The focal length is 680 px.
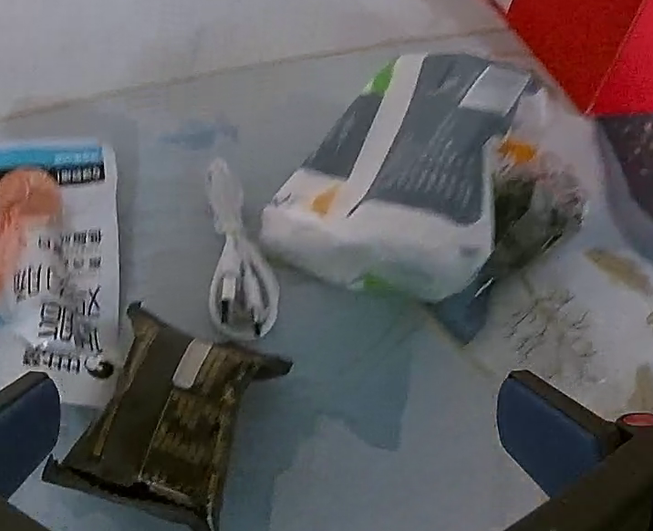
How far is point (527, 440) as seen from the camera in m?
0.120

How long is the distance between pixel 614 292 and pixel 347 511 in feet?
0.527

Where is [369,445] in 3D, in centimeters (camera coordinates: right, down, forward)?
(1.5, 6.2, 22.8)

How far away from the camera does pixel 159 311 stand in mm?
245

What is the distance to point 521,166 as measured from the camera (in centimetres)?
28.3

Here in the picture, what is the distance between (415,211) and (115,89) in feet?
0.568

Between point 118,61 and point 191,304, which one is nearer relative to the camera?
point 191,304

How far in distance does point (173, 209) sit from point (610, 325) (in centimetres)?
19.4

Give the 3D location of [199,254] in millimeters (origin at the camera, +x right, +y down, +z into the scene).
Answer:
(-50, -4, 265)

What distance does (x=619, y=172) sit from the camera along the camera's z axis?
34.5cm

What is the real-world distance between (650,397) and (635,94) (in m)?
0.194

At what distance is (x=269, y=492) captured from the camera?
0.695ft

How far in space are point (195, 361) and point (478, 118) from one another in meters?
0.132

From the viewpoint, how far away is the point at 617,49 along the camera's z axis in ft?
1.093

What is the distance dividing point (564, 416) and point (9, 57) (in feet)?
1.060

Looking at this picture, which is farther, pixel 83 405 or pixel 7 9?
pixel 7 9

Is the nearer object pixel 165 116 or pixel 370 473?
pixel 370 473

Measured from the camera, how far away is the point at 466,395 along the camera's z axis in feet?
0.810

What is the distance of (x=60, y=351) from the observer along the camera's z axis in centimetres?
20.7

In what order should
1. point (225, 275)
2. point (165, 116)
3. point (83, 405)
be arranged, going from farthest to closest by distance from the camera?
point (165, 116), point (225, 275), point (83, 405)

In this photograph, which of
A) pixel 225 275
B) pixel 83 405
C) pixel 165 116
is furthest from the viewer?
pixel 165 116

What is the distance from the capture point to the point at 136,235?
0.867ft

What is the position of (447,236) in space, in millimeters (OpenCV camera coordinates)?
(40, -9, 224)
